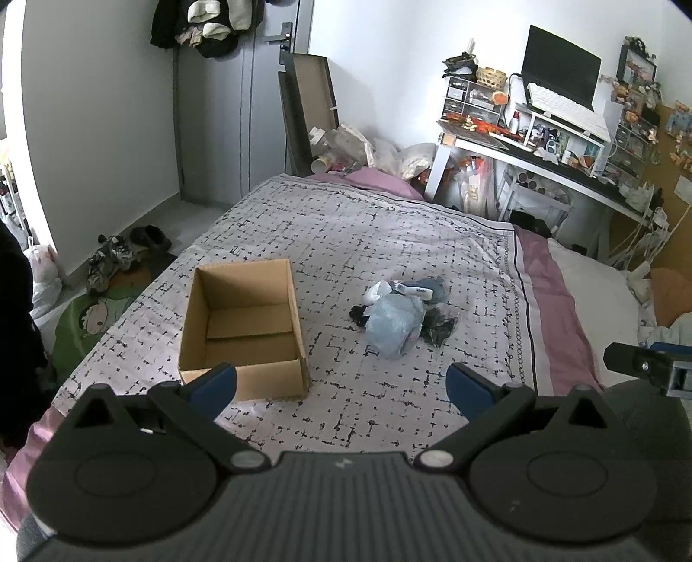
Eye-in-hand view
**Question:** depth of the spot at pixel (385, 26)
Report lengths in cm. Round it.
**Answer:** Roughly 97 centimeters.

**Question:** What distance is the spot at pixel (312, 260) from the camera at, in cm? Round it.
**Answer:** Roughly 65 centimeters.

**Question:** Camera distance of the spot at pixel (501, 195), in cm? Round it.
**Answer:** Roughly 127 centimeters.

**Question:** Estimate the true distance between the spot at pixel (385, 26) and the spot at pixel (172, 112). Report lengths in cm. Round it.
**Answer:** Roughly 120 centimeters.

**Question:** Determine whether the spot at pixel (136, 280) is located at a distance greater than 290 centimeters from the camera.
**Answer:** No.

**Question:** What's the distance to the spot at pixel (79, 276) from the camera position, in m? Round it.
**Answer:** Roughly 1.08 meters.

